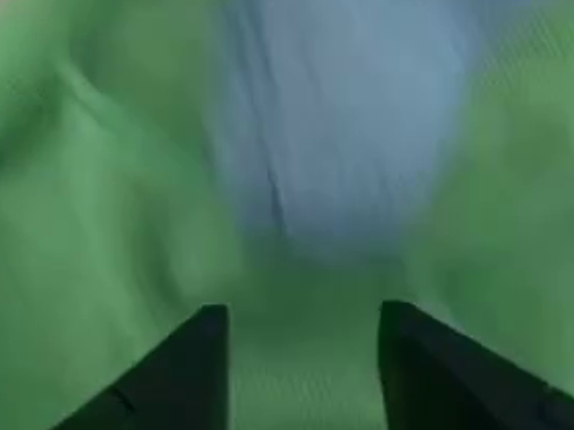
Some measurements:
Operator: Does the spot at pixel (112,206) fall at a range of less than 400 mm from the camera? Reply YES or NO.
Robot: YES.
Operator: Does the spot at pixel (387,332) fall at a range of less than 220 mm from the camera? Reply YES or NO.
Robot: YES.
Operator: Does the spot at pixel (500,284) fall at a range of less than 300 mm from the camera? Reply YES or NO.
Robot: YES.
Operator: Does the spot at pixel (258,264) fall at a range of less than 300 mm from the camera? Reply YES or NO.
Robot: YES.
